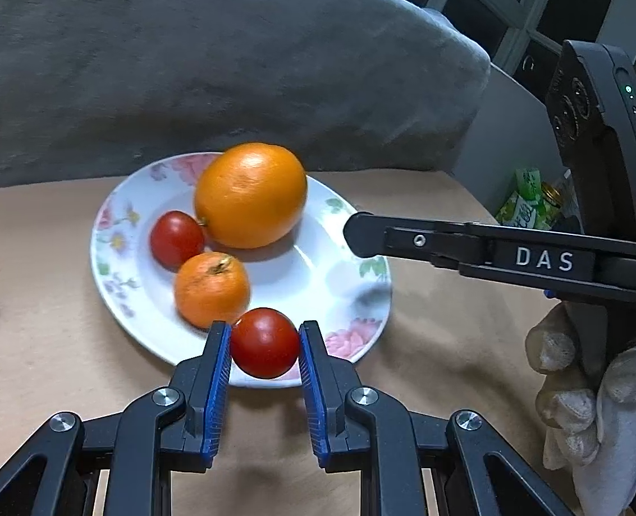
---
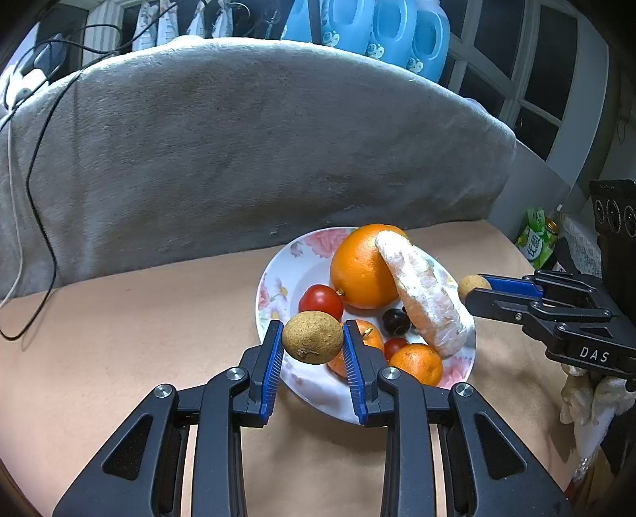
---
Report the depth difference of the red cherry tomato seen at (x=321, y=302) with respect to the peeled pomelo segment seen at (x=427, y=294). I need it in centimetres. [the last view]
4 centimetres
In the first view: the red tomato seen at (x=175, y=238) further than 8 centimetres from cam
yes
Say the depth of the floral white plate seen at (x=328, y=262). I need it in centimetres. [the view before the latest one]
23 centimetres
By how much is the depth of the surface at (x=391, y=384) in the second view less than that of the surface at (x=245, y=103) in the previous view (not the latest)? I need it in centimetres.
17 centimetres
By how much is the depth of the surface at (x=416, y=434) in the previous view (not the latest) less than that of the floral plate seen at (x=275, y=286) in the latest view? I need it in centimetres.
10 centimetres
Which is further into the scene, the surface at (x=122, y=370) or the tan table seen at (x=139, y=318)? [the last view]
the tan table seen at (x=139, y=318)
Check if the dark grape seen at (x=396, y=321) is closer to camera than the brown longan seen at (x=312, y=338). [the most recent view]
no
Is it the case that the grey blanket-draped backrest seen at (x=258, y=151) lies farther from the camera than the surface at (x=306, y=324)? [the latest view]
yes
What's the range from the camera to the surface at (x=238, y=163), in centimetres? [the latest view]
17 centimetres
